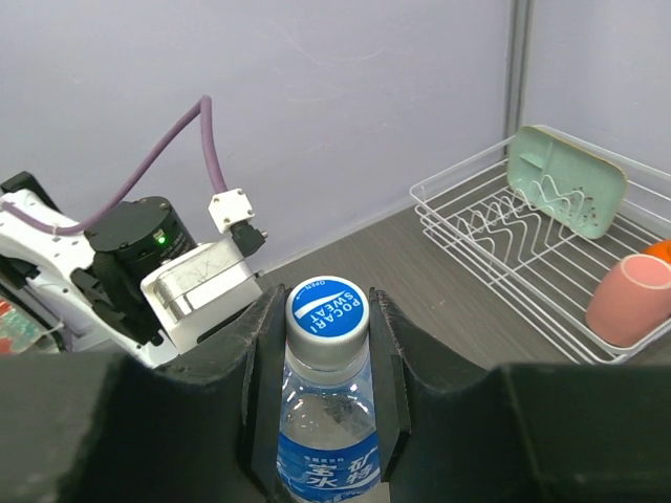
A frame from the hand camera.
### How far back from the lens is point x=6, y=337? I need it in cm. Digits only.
73.6

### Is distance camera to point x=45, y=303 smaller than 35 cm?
no

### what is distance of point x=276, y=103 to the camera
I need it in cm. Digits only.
69.0

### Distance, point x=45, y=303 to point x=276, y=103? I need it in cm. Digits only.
54.0

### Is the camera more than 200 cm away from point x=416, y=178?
no

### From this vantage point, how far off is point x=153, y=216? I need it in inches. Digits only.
10.4

